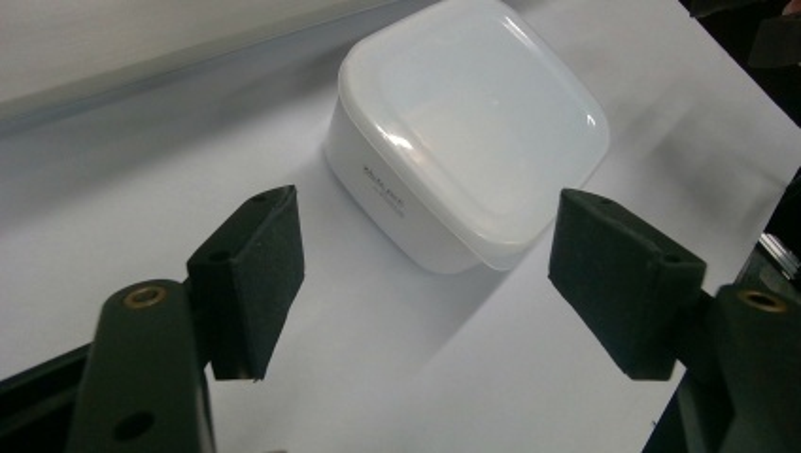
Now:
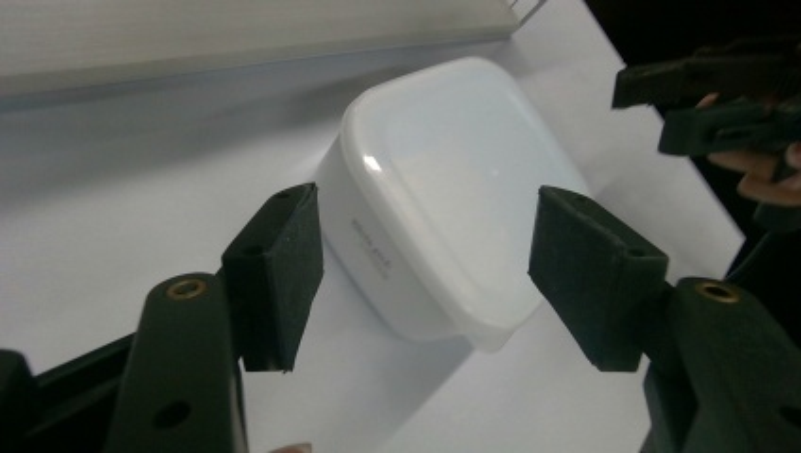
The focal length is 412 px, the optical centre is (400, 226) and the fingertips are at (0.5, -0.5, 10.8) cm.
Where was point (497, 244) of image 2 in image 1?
[508, 169]
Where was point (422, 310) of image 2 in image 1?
[440, 241]
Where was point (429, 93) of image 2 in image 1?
[422, 38]
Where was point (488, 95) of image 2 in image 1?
[483, 28]
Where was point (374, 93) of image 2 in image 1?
[367, 47]
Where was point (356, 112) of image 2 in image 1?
[349, 66]
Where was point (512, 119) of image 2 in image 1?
[512, 48]
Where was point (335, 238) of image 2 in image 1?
[348, 182]
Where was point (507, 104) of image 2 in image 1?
[504, 34]
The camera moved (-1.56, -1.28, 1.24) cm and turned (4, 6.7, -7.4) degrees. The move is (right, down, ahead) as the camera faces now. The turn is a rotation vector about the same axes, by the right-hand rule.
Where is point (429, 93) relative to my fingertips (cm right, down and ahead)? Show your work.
Same point in image 1: (422, 38)
Lens distortion: small
Without the rotation = (422, 38) rotated by (-4, -6.7, 7.4) degrees = (395, 73)
Disparity in x = 395 - 429 = -34 px
Pixels from centre = 395 - 400 = -5 px
Depth = (focal length × move right - pixels from centre × move ahead) / disparity = (412 × (-1.56) - (-5) × 1.24) / (-34) = (-642.72 - (-6.2)) / (-34) = -636.52 / (-34) = 18.7 cm
Right of the camera = (x - centre x) × depth / focal length = (429 - 400) × 18.7 / 412 = 1.3 cm
Down from the camera = (y - centre y) × depth / focal length = (93 - 226) × 18.7 / 412 = -6.0 cm
Offset = (right, down, depth) - fingertips = (1.3, -6.0, 18.7) - (0.5, -0.5, 10.8) = (0.8, -5.5, 7.9) cm
Between the fingers? no
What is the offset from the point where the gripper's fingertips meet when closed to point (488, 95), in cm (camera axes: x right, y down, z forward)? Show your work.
Same point in image 1: (483, 28)
Lens distortion: small
Without the rotation = (483, 28) rotated by (-4, -6.7, 7.4) degrees = (454, 74)
Disparity in x = 454 - 488 = -34 px
Pixels from centre = 454 - 400 = 54 px
Depth = (focal length × move right - pixels from centre × move ahead) / disparity = (412 × (-1.56) - 54 × 1.24) / (-34) = (-642.72 - 66.96) / (-34) = -709.68 / (-34) = 20.9 cm
Right of the camera = (x - centre x) × depth / focal length = (488 - 400) × 20.9 / 412 = 4.5 cm
Down from the camera = (y - centre y) × depth / focal length = (95 - 226) × 20.9 / 412 = -6.6 cm
Offset = (right, down, depth) - fingertips = (4.5, -6.6, 20.9) - (0.5, -0.5, 10.8) = (4.0, -6.1, 10.1) cm
Between the fingers? no
